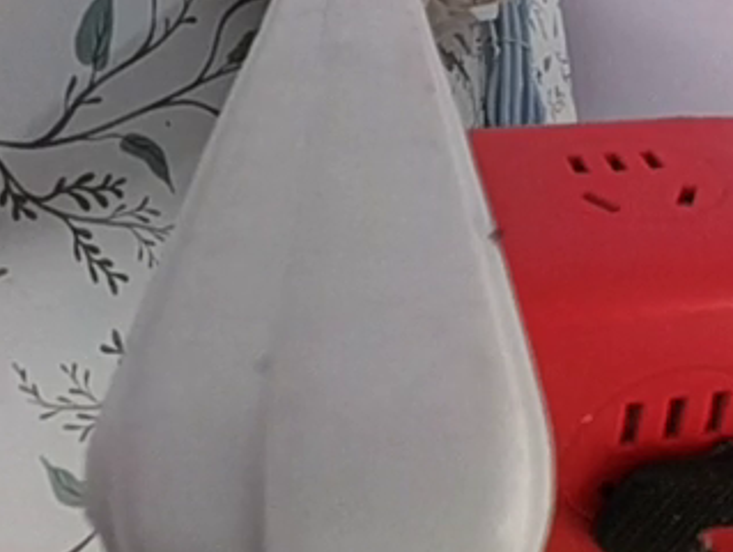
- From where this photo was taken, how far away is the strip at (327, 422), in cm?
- 5.1 cm.
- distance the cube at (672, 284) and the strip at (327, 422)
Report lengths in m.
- 0.059 m.
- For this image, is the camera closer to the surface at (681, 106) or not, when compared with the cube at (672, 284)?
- No.
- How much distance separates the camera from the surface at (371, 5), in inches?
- 5.3 in.
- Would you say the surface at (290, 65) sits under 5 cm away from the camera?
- No.
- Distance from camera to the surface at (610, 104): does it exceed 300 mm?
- Yes.
